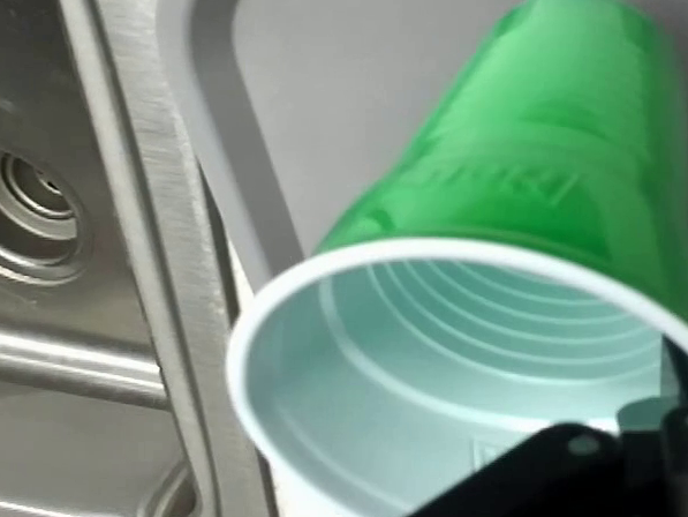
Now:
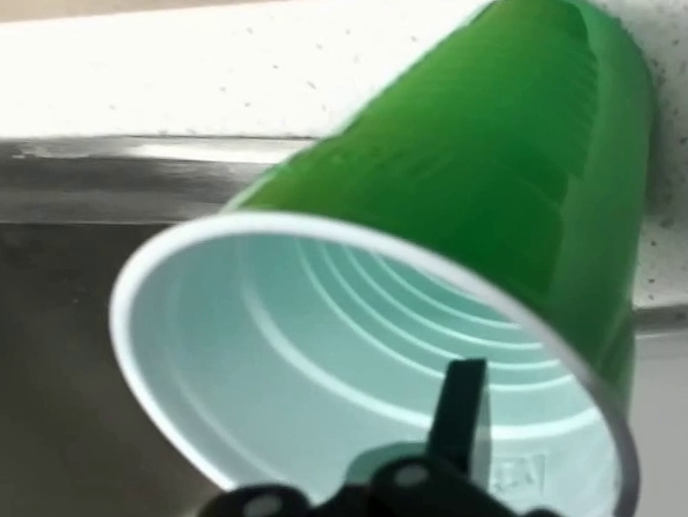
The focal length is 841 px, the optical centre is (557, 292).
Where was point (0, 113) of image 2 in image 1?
out of view
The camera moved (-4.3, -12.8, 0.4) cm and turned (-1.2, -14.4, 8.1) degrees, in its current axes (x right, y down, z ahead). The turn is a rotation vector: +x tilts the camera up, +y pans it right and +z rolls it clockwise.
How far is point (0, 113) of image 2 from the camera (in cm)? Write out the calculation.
In image 1: out of view, so can't triangulate
Depth by eye ≈ 28.2 cm
